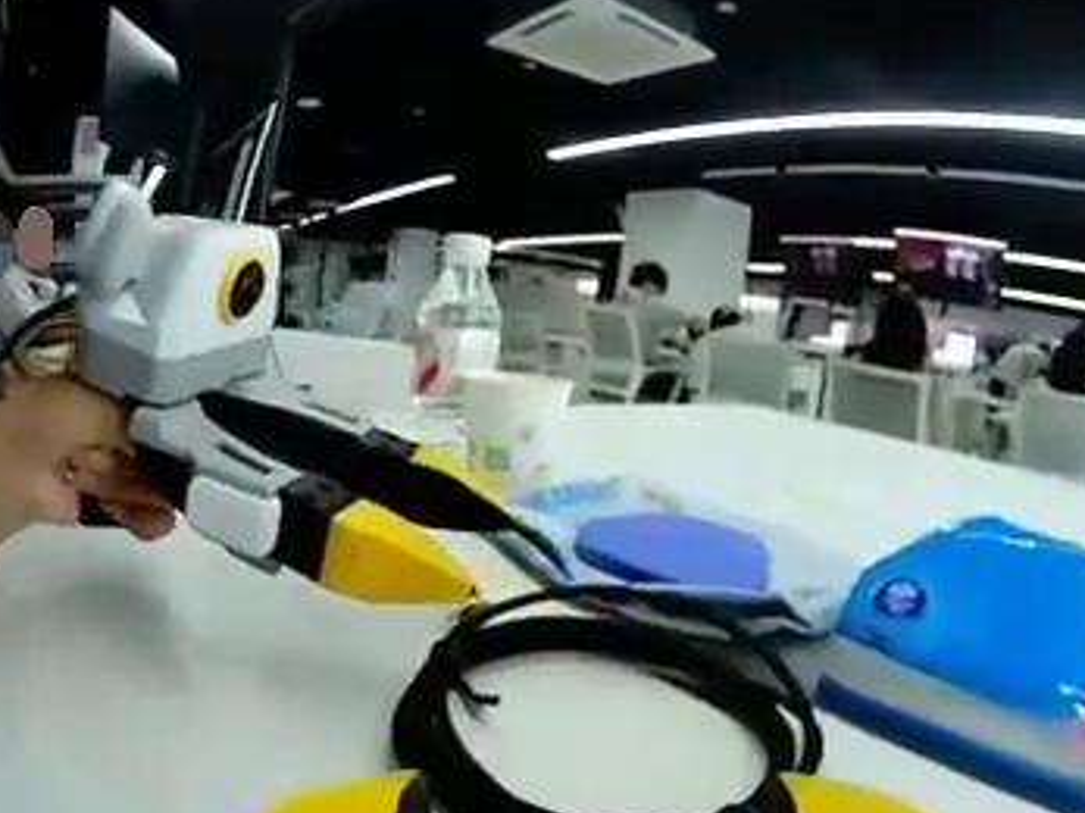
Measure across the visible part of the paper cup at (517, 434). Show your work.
True span ≈ 5.3 cm
Edge pixels: (467, 434), (551, 434)
Span in pixels = 551 − 467 = 84 px
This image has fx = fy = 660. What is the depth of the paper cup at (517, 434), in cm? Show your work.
Distance = focal length × true span / span in pixels = 660 × 5.3 / 84 = 41.6 cm
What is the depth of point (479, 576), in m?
0.322
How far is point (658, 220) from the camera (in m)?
4.379
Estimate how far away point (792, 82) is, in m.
3.262
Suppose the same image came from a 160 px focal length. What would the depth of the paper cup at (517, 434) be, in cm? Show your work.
Distance = focal length × true span / span in pixels = 160 × 5.3 / 84 = 10.1 cm
